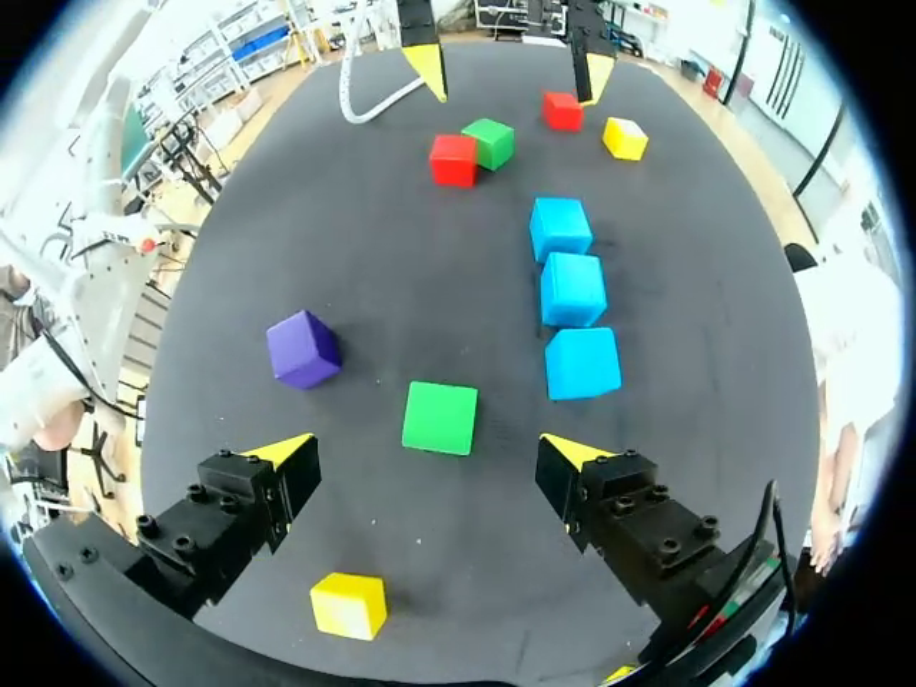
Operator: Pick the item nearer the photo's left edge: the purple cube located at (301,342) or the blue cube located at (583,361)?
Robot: the purple cube
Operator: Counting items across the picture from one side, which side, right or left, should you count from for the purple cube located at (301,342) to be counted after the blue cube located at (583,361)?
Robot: right
